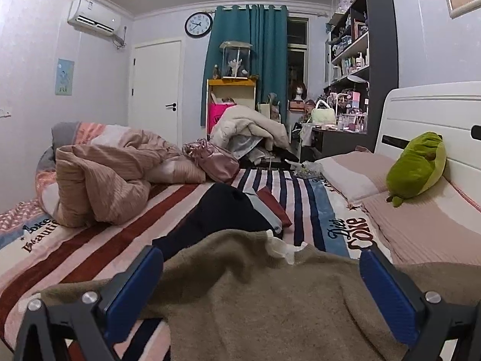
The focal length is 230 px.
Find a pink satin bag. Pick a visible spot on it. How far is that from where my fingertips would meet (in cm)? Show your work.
Where the fingertips would meet: pixel (261, 240), depth ≈ 13.1 cm
Pink satin bag: pixel (213, 158), depth ≈ 114.3 cm
Ahead = object depth − fingertip depth = 114.3 − 13.1 = 101.2 cm
Right of the fingertips ≈ -23.7 cm
Down from the fingertips ≈ -13.9 cm
Total distance = √(ahead² + right² + down²) = √(101.2² + (-23.7)² + (-13.9)²) = 104.9 cm
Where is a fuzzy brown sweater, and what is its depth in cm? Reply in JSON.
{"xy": [274, 318], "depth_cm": 36.8}
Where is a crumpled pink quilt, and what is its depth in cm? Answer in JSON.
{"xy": [103, 181], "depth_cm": 59.5}
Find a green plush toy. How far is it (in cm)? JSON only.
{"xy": [419, 166], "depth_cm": 70.8}
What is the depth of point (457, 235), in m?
0.475
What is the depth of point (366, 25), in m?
1.491
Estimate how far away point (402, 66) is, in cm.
133.6
